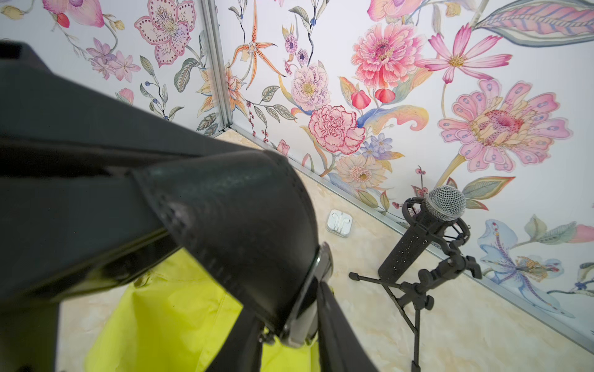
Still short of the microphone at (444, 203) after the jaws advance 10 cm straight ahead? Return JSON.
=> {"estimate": true}
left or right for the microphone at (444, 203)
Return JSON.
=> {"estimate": "right"}
